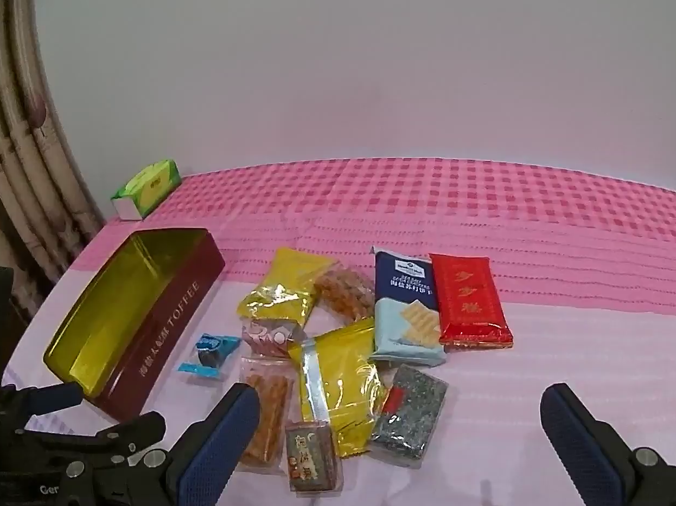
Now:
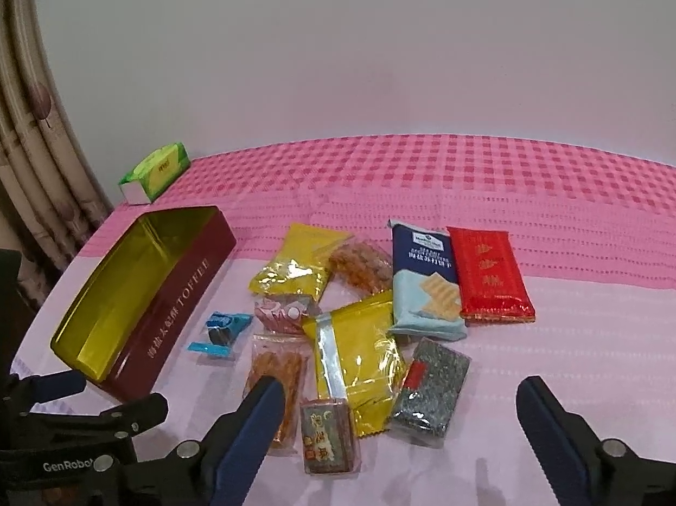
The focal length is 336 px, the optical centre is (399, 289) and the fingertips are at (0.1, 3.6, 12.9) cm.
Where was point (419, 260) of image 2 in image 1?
[400, 287]
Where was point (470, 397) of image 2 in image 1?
[447, 421]
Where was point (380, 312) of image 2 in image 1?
[362, 338]
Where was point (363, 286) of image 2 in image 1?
[346, 312]
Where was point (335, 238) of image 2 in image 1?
[321, 264]
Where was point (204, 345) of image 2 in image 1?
[194, 366]
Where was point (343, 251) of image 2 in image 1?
[328, 277]
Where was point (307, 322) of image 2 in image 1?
[293, 347]
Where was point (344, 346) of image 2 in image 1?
[328, 371]
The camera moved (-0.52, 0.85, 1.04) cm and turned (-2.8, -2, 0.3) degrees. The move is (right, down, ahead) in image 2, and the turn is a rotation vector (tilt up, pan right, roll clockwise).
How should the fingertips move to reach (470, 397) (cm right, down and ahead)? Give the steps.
Same point in image 1: (447, 421)
Lens distortion: too large to triangulate
Depth: about 21.6 cm
Right of the camera: about 4.8 cm
Down from the camera: about 7.3 cm
From the fingertips = (right, down, depth) - fingertips = (4.8, 7.3, 21.6) - (0.1, 3.6, 12.9) = (4.7, 3.7, 8.7) cm
Would the fingertips close on that exact spot? no
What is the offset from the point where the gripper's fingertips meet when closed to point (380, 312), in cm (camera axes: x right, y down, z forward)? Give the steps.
Same point in image 1: (362, 338)
Lens distortion: small
With the camera's turn undone = (362, 338) rotated by (2.8, 2, -0.3) degrees = (374, 321)
Disparity in y = 321 - 312 = 9 px, too small to triangulate
Depth: about 24.2 cm
Right of the camera = (x - centre x) * depth / focal length = (380 - 399) * 24.2 / 336 = -1.4 cm
Down from the camera = (y - centre y) * depth / focal length = (312 - 289) * 24.2 / 336 = 1.7 cm
From the fingertips = (right, down, depth) - fingertips = (-1.4, 1.7, 24.2) - (0.1, 3.6, 12.9) = (-1.5, -1.9, 11.3) cm
Would the fingertips close on that exact spot? no
